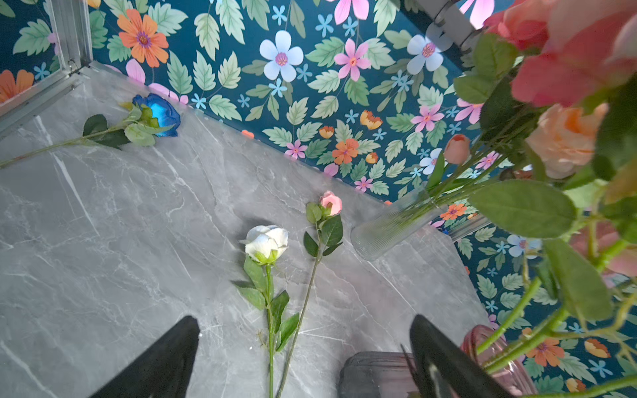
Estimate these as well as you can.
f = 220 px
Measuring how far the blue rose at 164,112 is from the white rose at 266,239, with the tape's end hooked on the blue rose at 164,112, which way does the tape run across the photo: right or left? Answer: right
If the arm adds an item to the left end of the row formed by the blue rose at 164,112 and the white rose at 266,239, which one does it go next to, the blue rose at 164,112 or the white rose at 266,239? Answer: the blue rose
